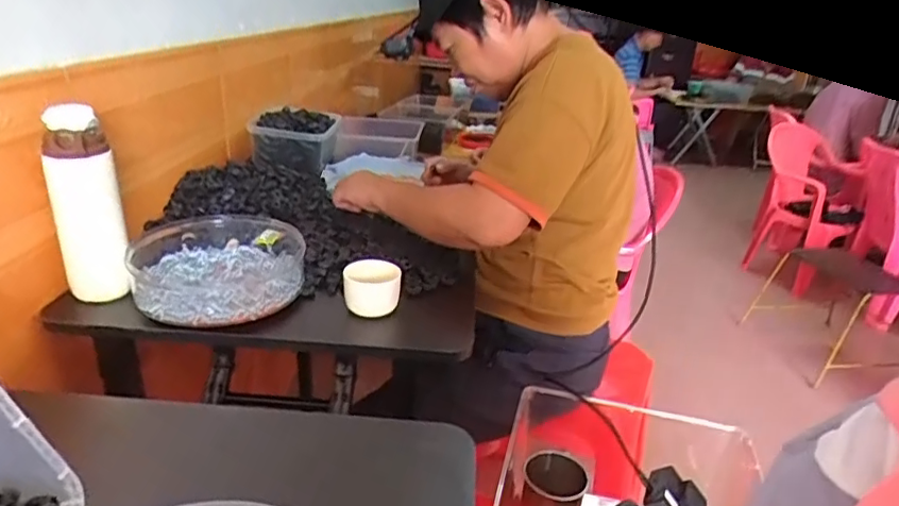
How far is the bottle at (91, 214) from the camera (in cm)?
66.8
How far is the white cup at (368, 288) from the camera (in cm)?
72.6
